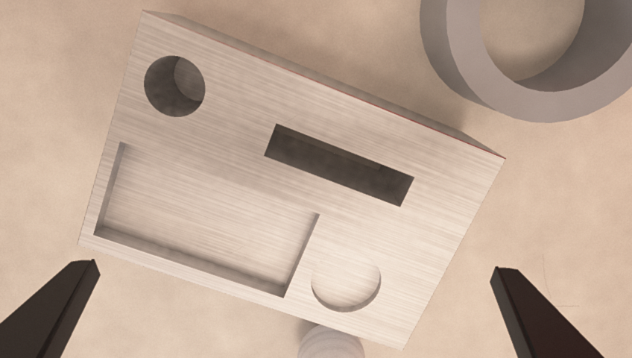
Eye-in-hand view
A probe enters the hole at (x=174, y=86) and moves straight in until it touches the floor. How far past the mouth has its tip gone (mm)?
roughly 50 millimeters

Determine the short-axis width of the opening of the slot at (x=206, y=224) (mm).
roughly 48 millimeters

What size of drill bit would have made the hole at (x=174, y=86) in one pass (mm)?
roughly 26 millimeters

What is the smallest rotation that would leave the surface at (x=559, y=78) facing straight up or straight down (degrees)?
roughly 90 degrees

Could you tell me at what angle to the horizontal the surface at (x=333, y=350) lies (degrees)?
roughly 50 degrees

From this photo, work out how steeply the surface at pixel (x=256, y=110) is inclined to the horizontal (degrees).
roughly 0 degrees

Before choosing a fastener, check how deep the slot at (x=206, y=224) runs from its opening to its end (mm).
roughly 11 millimeters

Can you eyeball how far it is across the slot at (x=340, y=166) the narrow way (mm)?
roughly 16 millimeters

